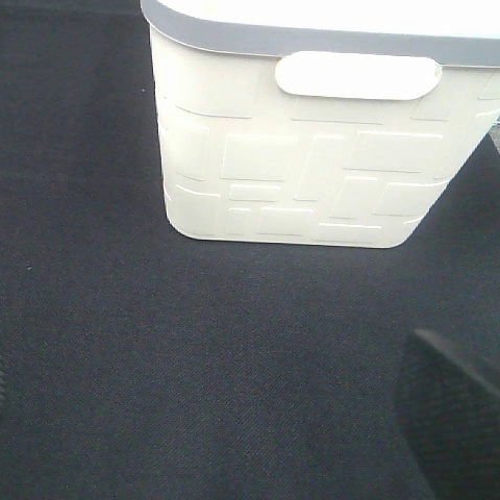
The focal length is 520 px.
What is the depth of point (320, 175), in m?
0.353
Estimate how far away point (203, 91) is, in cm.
30.0
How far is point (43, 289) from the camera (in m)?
0.382
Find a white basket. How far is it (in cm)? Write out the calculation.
Position in the image: (316, 156)
Edges: (158, 123), (493, 123)
Size in pixels = 493 − 158 = 335 px
True size ≈ 20.4 cm
Depth = focal length × true size ÷ size in pixels = 520 × 20.4 ÷ 335 = 31.7 cm
